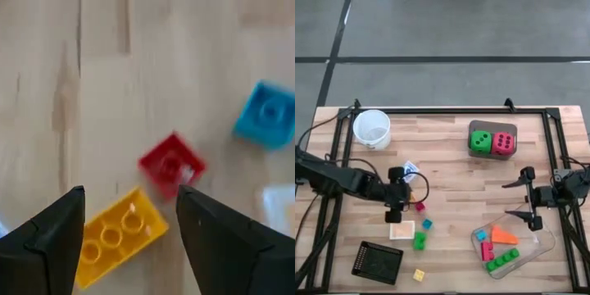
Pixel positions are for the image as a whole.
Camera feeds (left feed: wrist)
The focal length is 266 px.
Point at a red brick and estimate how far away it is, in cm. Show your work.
Pixel: (171, 165)
Edge pixels: (151, 182), (192, 150)
Size in pixels = sqrt((192 - 151)**2 + (182 - 150)**2) = 52 px
Physical size ~ 3.2 cm
Depth = focal length * physical size / size in pixels = 266 * 3.2 / 52 = 16.4 cm
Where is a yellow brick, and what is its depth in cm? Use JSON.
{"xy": [115, 236], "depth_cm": 16.1}
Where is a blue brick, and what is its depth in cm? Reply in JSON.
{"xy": [269, 112], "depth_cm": 16.6}
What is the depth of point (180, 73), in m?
0.207
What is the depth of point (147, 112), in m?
0.203
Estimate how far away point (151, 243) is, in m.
0.177
